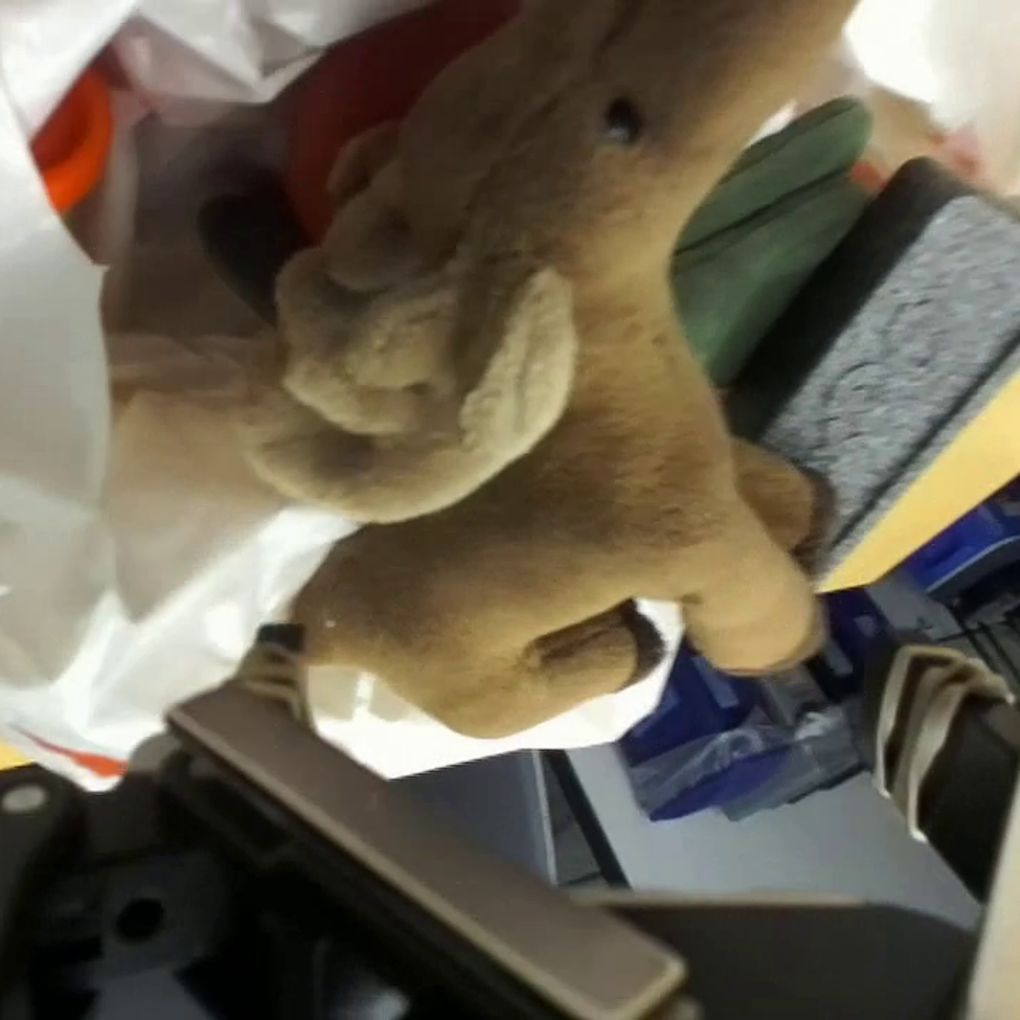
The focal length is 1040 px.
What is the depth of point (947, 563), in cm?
407.0
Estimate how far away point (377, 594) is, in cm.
22.7
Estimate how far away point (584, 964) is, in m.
0.075
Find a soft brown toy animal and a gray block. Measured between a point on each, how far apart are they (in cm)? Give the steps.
Soft brown toy animal: at (614, 496), depth ~ 19.8 cm
Gray block: at (911, 342), depth ~ 25.4 cm
Gap across the image ~ 9.3 cm
Depth gap = 25.4 - 19.8 = 5.6 cm
Total distance = sqrt(gap across the image**2 + depth gap**2) = sqrt(9.3**2 + 5.6**2) = 10.9 cm
